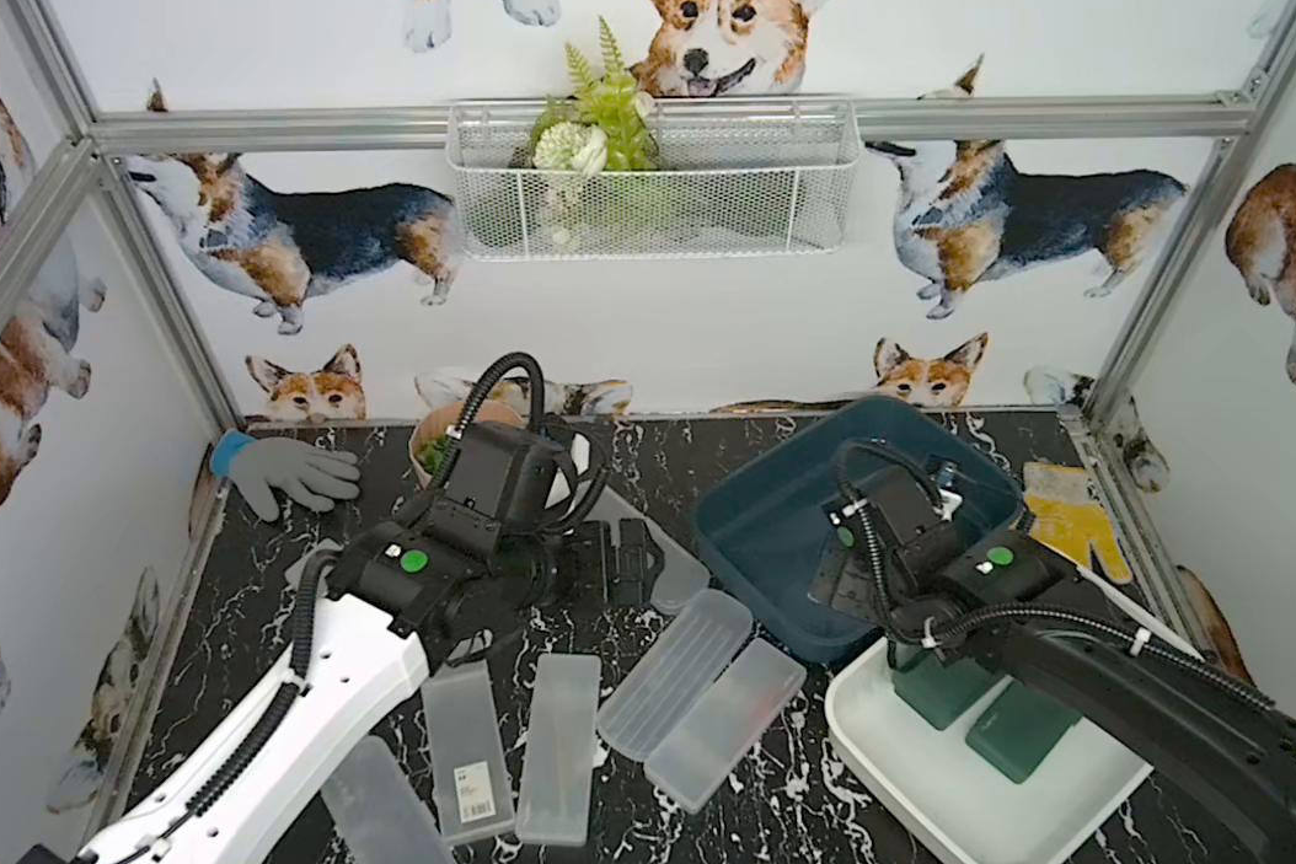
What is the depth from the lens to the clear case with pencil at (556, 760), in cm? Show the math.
Actual span: about 17.6 cm
Edge pixels: (549, 847), (564, 674)
Span in the image = sqrt((564 - 549)^2 + (847 - 674)^2) = 174 px
Focal length: about 920 px
Depth = focal length * actual span / span in the image = 920 * 17.6 / 174 = 93.1 cm
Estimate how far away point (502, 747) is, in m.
0.937
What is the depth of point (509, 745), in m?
0.944
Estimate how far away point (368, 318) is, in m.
1.149
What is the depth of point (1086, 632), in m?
0.522
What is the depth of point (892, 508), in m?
0.626
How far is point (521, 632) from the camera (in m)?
1.032
